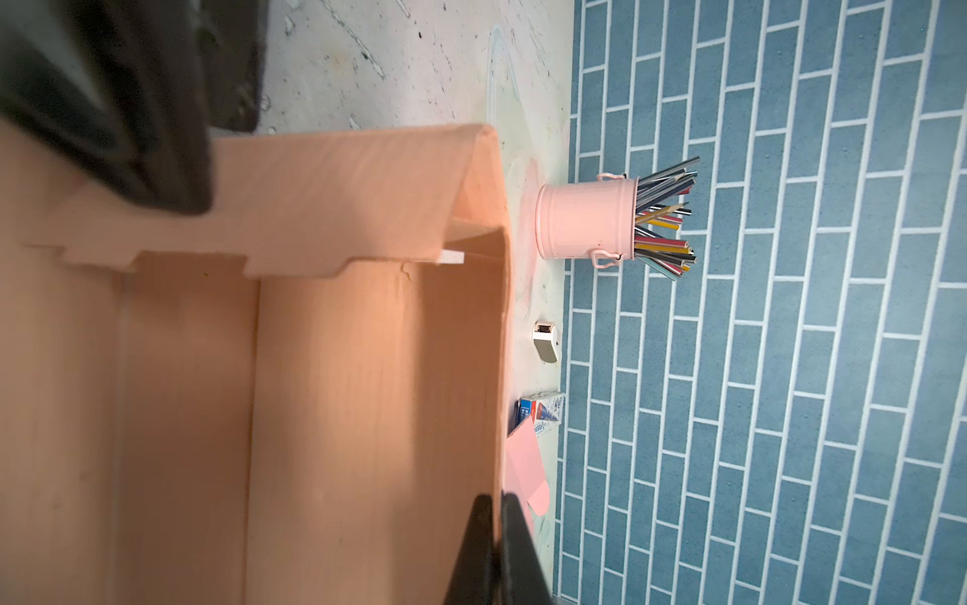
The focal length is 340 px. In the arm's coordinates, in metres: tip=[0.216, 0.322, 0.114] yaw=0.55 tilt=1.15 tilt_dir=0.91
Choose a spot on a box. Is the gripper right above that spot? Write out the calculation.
Box: pixel (169, 457)
Spot straight below the gripper: (276, 441)
Gap right in the picture ≈ -0.029 m
Gap up in the picture ≈ 0.007 m, ignoring height (the point only appears below the landing spot because of the viewpoint)
Picture right, in the arm's axes = (cos(yaw), sin(yaw)) = (cos(0.55), sin(0.55)) = (0.853, 0.523)
Picture up, in the arm's axes = (-sin(yaw), cos(yaw)) = (-0.523, 0.853)
Move = gap right × picture right + gap up × picture up = -0.029 × (0.853, 0.523) + 0.007 × (-0.523, 0.853) = (-0.028, -0.009) m
Goal = tip + move = (0.216, 0.322) + (-0.028, -0.009) = (0.188, 0.313) m
Distance to move = √((-0.028)² + (-0.009)²) = 0.029 m
Lined up (within 0.02 m)? 0.029 ≥ 0.02, so no
